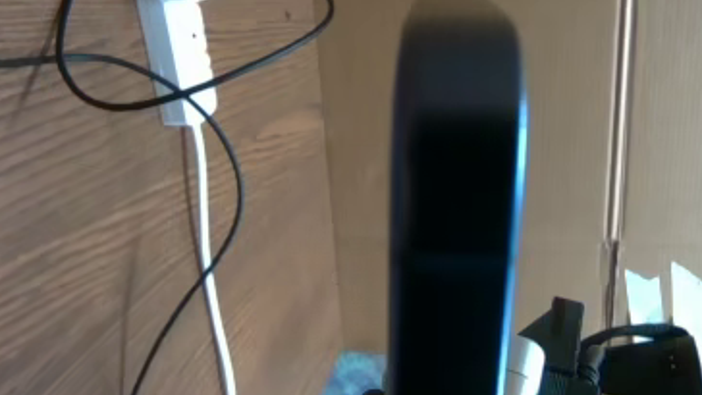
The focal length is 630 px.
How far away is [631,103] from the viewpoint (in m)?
0.84

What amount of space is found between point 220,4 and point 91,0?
0.654 ft

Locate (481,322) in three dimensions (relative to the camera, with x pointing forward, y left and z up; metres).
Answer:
(0.055, -0.012, -0.011)

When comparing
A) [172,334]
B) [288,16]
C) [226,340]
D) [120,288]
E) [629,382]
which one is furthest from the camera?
[288,16]

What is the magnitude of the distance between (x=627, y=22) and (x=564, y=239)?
0.33 meters

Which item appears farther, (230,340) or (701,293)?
(701,293)

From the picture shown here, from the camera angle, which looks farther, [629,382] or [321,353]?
[321,353]

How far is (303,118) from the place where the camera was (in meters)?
0.87

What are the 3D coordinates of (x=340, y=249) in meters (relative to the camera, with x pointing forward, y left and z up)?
(1.023, 0.015, -0.084)

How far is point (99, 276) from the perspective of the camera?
462 mm

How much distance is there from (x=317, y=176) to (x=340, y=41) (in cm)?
20.0

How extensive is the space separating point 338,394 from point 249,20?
635mm

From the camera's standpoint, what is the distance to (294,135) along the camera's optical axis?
2.757 ft

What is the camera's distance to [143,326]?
1.683ft

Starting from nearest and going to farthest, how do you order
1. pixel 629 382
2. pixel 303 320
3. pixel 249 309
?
pixel 629 382
pixel 249 309
pixel 303 320

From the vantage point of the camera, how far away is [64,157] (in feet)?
1.40

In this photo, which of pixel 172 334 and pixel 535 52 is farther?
pixel 535 52

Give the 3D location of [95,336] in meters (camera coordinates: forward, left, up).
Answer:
(0.457, 0.178, -0.098)

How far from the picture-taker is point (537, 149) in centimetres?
89.2

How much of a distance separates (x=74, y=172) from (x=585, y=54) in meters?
0.67

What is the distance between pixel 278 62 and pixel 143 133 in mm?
306

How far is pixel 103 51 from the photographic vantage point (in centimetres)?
46.7

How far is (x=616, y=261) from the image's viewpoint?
2.995 ft
